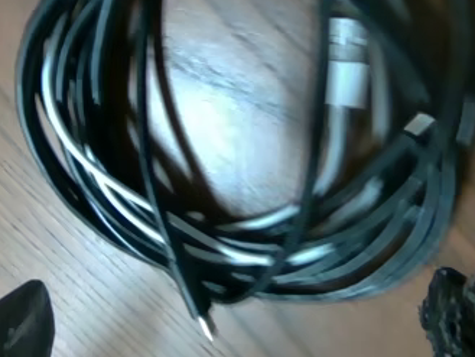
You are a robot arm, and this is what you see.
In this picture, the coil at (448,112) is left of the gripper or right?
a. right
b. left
a.
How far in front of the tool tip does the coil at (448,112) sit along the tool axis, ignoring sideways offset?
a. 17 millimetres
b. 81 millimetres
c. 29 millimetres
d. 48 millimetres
d.
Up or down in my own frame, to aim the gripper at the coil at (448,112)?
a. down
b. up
b.
